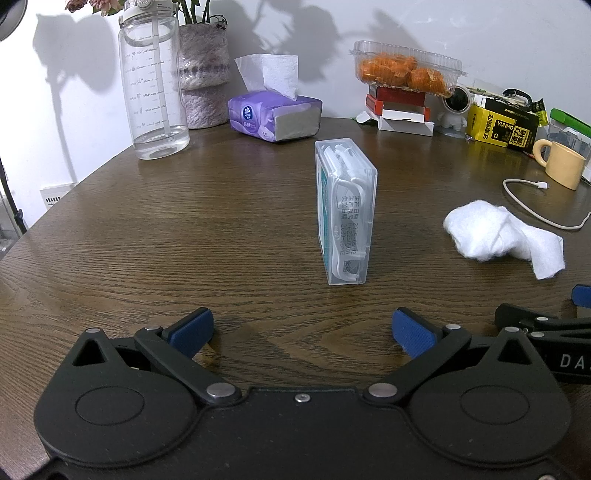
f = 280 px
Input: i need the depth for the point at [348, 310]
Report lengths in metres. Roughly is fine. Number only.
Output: 0.16
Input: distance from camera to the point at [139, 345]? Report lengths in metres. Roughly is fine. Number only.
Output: 0.08
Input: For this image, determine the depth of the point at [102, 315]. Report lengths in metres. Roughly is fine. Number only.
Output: 0.15
